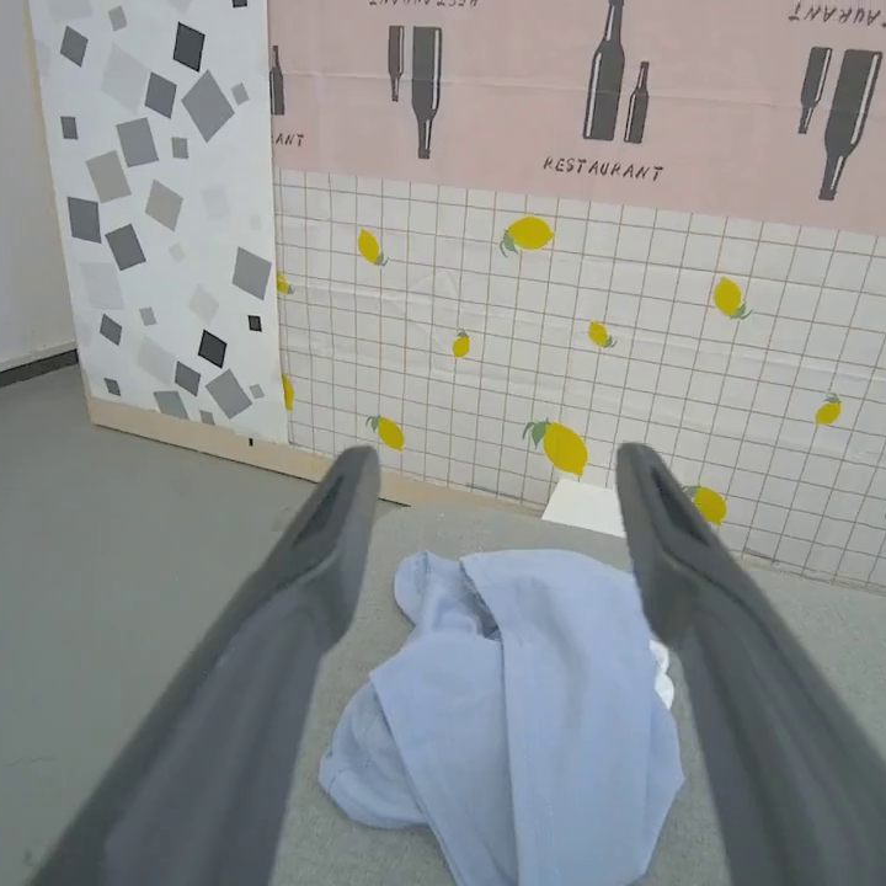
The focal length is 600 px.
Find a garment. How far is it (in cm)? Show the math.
Pixel: (524, 715)
Endpoints: (381, 664), (682, 784)
Size in the image = √((682 − 381)² + (784 − 664)²) = 324 px
Physical size ≈ 16.1 cm
Distance = focal length × physical size ÷ size in the image = 600 × 16.1 ÷ 324 = 29.8 cm
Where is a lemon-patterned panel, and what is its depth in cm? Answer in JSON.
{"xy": [673, 331], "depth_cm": 94.3}
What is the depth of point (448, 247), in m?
1.009
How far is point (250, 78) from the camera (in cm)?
100.0
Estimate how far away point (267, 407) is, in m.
1.275
